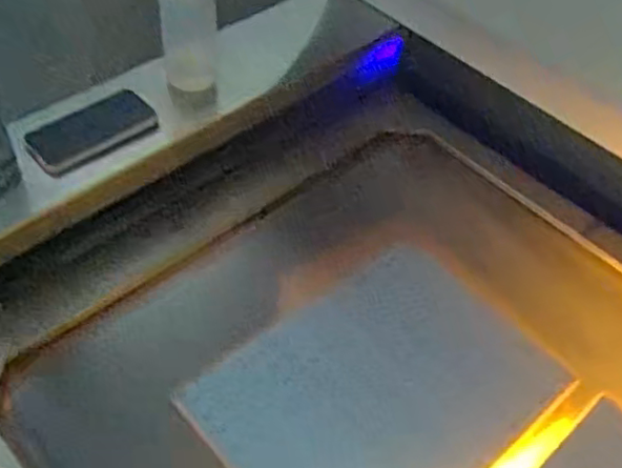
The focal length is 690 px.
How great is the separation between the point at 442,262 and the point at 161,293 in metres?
0.382

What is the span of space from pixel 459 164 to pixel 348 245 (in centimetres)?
20.6

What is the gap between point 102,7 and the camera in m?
0.994

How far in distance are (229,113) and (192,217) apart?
5.76 inches

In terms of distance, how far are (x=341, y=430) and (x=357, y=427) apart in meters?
0.018

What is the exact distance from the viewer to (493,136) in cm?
98.7

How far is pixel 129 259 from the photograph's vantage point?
85.1 cm

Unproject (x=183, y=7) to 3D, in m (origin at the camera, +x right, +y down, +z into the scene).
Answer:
(-0.162, -0.286, 0.877)

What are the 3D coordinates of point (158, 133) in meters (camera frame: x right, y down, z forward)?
(-0.188, -0.124, 0.851)

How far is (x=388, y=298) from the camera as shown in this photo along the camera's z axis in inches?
35.19

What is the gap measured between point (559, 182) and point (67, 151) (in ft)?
2.146

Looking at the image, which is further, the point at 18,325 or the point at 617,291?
the point at 617,291

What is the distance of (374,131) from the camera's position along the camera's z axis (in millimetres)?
1008

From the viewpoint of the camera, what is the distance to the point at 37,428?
0.811m

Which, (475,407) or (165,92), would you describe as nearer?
(475,407)

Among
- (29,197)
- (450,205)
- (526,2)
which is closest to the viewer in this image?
(29,197)

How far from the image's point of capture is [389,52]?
0.984m

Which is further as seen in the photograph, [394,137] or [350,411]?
[394,137]

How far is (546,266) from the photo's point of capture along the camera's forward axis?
92.7cm

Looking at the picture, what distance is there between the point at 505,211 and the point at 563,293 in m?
0.141

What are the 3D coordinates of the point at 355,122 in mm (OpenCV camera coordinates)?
(65, -161, 1001)

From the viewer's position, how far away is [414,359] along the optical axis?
2.767 feet

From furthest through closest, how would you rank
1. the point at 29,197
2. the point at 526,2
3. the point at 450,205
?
the point at 450,205 → the point at 526,2 → the point at 29,197
